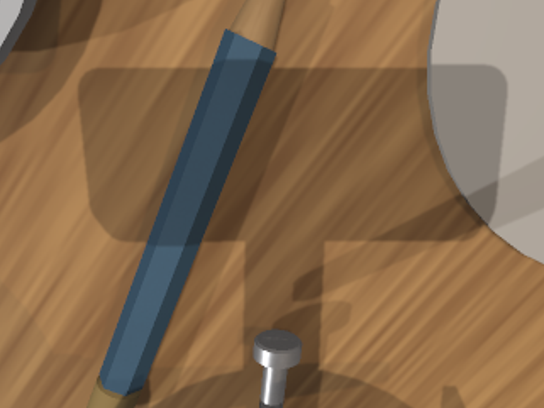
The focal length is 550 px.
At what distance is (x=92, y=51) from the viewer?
0.120m

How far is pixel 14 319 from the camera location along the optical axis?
5.37 inches

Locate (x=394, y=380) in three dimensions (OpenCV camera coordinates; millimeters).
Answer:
(31, 45, 135)

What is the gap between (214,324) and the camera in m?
0.134

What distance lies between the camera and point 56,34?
0.393ft

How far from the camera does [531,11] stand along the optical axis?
109 mm

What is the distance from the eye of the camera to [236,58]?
0.356ft

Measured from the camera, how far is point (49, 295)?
0.440ft

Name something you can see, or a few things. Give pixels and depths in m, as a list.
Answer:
- pencil (195, 185): 0.115 m
- bolt (275, 359): 0.122 m

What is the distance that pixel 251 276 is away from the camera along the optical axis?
130 mm

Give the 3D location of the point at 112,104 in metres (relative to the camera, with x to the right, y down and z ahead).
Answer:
(-0.034, -0.021, 0.122)
